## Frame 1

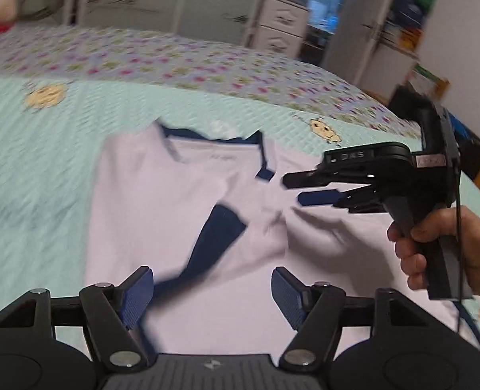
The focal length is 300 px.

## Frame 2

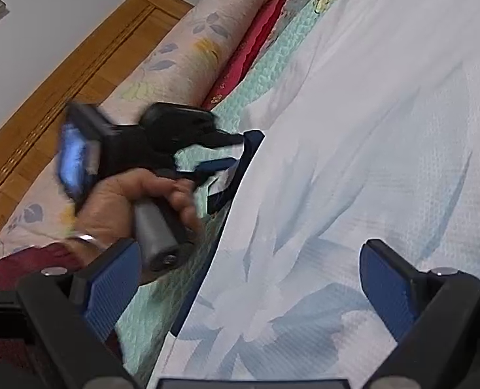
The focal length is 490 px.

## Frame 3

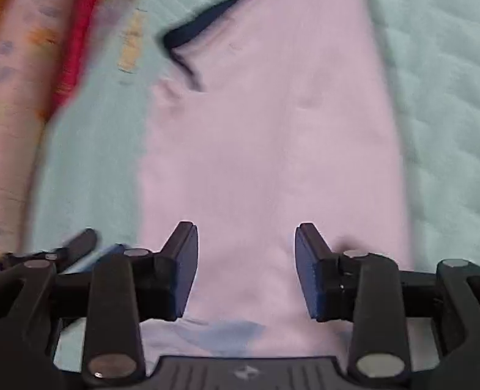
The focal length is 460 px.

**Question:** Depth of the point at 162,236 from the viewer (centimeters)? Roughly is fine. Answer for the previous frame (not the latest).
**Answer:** Approximately 35 cm.

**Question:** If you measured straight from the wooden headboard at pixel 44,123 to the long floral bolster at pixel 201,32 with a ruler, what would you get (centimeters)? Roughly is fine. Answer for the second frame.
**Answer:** Around 59 cm, point to point.

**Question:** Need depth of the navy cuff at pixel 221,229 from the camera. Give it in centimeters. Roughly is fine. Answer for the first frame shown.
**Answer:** Depth: 29 cm.

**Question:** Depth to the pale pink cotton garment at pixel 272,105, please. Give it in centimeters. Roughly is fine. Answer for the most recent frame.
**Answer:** About 26 cm.

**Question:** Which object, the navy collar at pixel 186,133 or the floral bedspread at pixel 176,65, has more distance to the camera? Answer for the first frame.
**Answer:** Looks like the floral bedspread.

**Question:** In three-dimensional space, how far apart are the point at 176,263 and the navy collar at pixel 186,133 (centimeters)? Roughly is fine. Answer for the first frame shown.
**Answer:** Straight line: 23 cm.

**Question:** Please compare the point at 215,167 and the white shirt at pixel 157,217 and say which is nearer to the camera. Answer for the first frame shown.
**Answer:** It's the white shirt at pixel 157,217.

